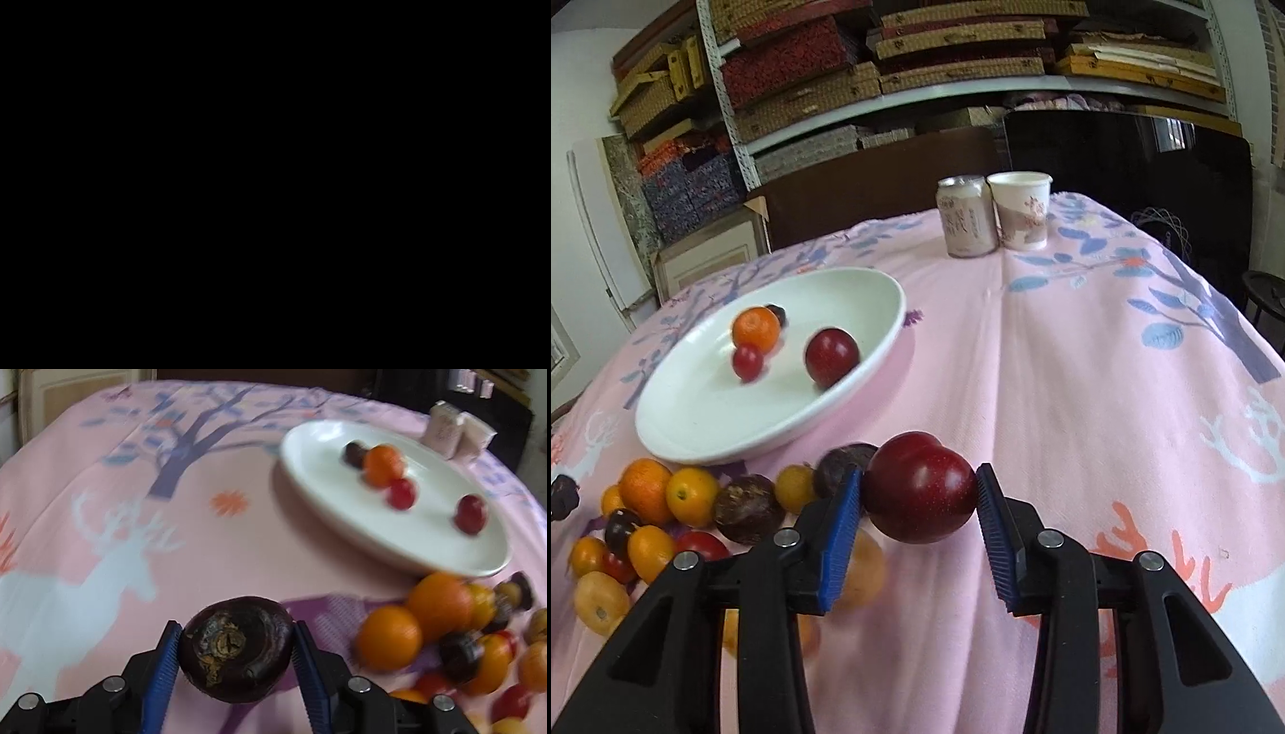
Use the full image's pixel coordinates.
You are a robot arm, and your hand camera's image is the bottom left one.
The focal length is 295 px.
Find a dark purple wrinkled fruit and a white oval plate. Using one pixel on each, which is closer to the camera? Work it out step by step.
Dark purple wrinkled fruit: pixel (238, 653), depth ≈ 10.2 cm
White oval plate: pixel (336, 509), depth ≈ 18.4 cm
Comparison: 10.2 < 18.4
Closer to the camera: dark purple wrinkled fruit
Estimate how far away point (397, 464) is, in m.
0.245
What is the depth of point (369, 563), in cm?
20.4
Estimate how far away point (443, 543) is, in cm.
22.0
